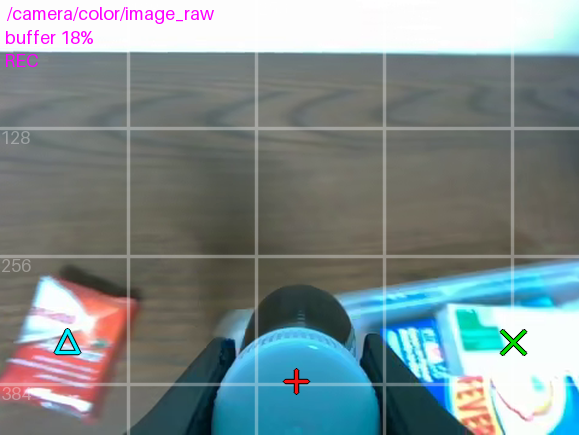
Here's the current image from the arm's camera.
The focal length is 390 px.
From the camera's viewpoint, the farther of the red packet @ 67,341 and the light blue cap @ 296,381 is the red packet.
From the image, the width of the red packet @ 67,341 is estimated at 6.4cm.
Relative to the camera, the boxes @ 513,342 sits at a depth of 29.4cm.
